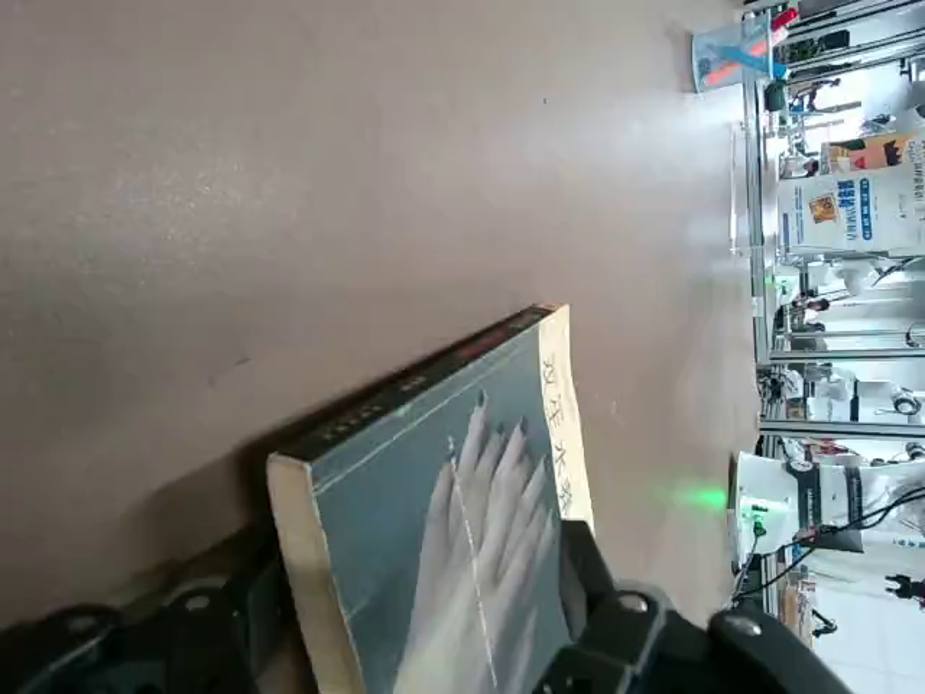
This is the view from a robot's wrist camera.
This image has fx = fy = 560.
Input: Tell me whether the jaws would still fall short of the book once pushed 0.8 inches along their axis. True or false?
Output: False.
